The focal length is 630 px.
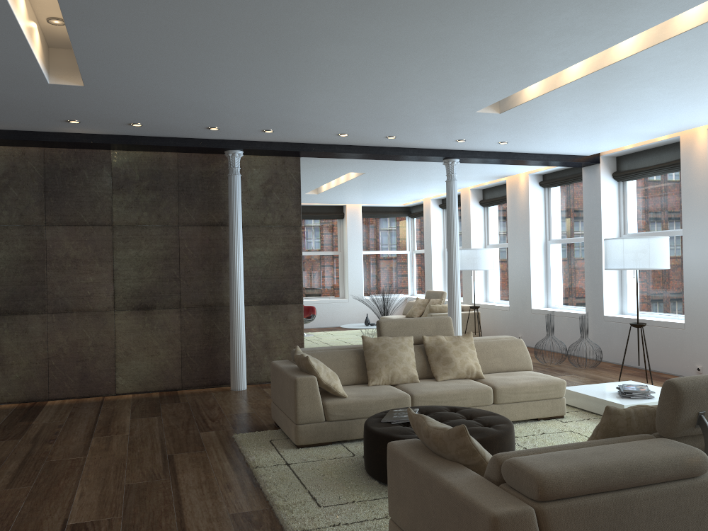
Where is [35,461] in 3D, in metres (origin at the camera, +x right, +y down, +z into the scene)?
(-2.48, 1.52, 4.88)

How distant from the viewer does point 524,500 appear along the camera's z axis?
2316 mm

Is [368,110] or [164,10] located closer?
[164,10]

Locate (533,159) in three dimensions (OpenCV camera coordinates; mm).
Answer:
(2513, -1482, 8786)

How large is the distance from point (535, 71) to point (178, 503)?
13.5 feet

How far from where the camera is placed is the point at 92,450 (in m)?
5.14

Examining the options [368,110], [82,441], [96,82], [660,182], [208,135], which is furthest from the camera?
[660,182]

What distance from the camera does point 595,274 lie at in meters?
9.30

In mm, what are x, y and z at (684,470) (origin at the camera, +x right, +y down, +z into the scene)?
(1288, 798, 2446)

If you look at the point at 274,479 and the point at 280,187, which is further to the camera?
the point at 280,187

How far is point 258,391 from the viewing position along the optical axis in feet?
24.5

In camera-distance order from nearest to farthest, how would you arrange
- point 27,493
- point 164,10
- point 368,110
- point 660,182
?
point 164,10
point 27,493
point 368,110
point 660,182

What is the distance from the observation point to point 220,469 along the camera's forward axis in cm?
458

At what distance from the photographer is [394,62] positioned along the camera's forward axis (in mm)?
4752

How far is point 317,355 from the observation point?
225 inches

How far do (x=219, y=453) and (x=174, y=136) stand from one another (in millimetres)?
3823

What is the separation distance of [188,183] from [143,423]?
3.03m

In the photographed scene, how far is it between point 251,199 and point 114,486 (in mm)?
4376

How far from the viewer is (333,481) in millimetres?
4225

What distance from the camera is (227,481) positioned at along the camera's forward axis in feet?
14.1

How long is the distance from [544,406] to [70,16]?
4830 millimetres

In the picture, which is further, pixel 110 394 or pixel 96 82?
pixel 110 394

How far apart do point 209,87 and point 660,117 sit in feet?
15.6
